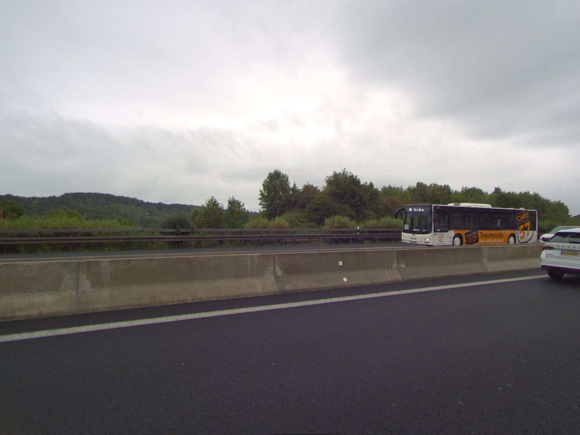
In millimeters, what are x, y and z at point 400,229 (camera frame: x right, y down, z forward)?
(9787, 1002, 31132)

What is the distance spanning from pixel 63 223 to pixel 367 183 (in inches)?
2028

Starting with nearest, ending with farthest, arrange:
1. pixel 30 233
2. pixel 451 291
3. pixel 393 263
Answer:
pixel 451 291
pixel 393 263
pixel 30 233

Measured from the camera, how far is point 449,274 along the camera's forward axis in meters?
9.66

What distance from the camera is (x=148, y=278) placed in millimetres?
6466

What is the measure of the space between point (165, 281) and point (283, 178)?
186 feet

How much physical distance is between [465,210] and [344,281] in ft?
65.1

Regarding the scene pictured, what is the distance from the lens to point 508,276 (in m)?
9.58

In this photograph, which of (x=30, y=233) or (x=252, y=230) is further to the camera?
(x=252, y=230)

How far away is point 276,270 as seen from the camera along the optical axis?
7570 millimetres

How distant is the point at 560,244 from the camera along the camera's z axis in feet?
27.2

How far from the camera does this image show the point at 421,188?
71353mm

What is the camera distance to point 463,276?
9.39m

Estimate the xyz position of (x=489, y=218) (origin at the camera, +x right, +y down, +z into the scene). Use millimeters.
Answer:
(14437, 63, 25090)

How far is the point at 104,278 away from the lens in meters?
6.13

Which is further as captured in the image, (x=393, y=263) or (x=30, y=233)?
(x=30, y=233)

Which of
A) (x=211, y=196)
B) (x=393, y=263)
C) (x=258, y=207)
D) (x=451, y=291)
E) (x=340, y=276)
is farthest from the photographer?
(x=258, y=207)

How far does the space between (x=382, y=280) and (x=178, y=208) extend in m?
16.6

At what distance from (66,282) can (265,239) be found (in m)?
19.6

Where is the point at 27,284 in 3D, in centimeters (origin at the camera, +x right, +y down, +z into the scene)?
(-398, 98, 564)

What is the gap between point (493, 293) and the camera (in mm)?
7211

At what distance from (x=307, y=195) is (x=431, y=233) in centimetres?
3539

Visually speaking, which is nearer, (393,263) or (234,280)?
(234,280)
